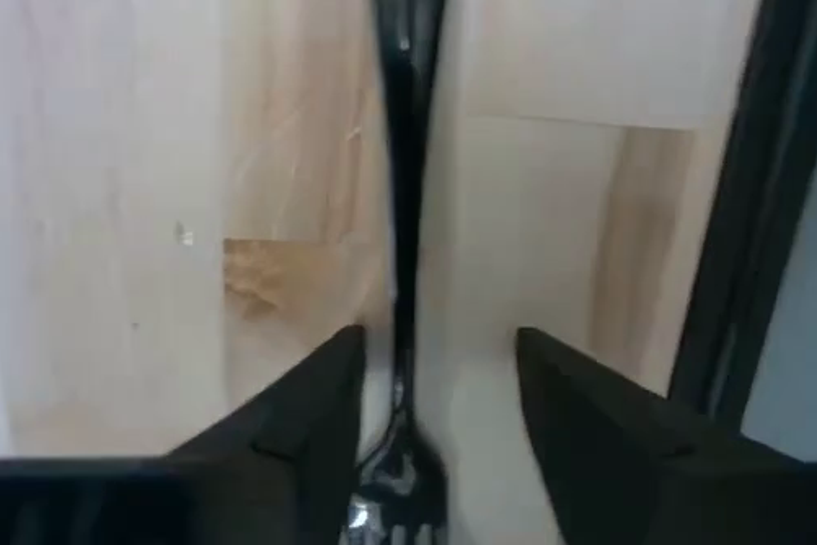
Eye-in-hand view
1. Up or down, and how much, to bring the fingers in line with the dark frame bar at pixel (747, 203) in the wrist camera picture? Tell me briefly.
Offset is 3.1 cm up.
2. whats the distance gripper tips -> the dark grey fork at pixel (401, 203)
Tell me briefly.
The fingertips are 3.3 cm from the dark grey fork at pixel (401, 203).
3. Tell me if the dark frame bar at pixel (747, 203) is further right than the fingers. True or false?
true
